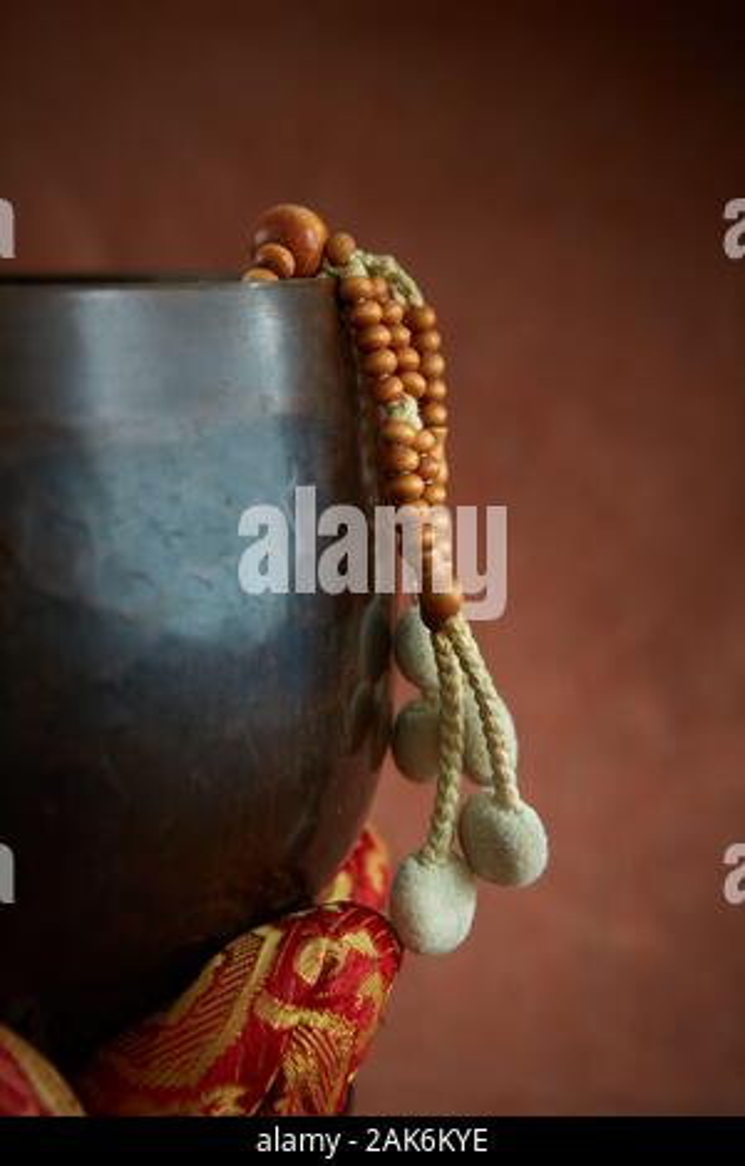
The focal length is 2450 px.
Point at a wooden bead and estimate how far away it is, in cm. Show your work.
Pixel: (294, 234)
Edge pixels: (266, 212), (321, 256)
Size in pixels = √((321 − 266)² + (256 − 212)²) = 70 px
Actual size ≈ 1.5 cm
Distance = focal length × actual size / size in pixels = 2450 × 1.5 / 70 = 52.5 cm
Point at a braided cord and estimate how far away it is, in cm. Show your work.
Pixel: (445, 755)
Edge pixels: (440, 862), (448, 638)
Size in pixels = √((448 − 440)² + (862 − 638)²) = 224 px
Actual size ≈ 4.6 cm
Distance = focal length × actual size / size in pixels = 2450 × 4.6 / 224 = 50.3 cm
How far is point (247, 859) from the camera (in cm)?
49.0
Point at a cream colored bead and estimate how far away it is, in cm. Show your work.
Pixel: (433, 904)
Edge pixels: (425, 953), (450, 854)
Size in pixels = √((450 − 425)² + (953 − 854)²) = 102 px
Actual size ≈ 2.1 cm
Distance = focal length × actual size / size in pixels = 2450 × 2.1 / 102 = 50.4 cm
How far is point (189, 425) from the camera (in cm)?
46.8
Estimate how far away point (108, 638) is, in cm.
46.3
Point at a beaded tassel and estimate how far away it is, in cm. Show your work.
Pixel: (433, 621)
Edge pixels: (343, 234), (470, 926)
Size in pixels = √((470 − 343)² + (926 − 234)²) = 704 px
Actual size ≈ 14.6 cm
Distance = focal length × actual size / size in pixels = 2450 × 14.6 / 704 = 50.8 cm
